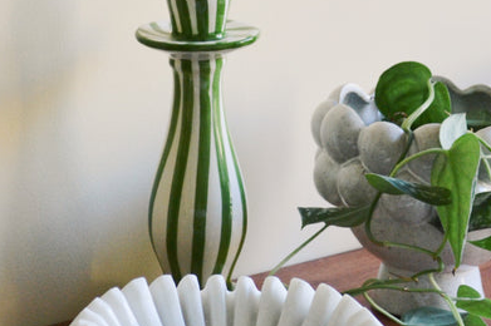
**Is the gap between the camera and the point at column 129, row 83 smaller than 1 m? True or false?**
false

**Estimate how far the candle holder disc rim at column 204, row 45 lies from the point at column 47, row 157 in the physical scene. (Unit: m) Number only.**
0.13

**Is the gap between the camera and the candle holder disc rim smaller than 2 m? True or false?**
true

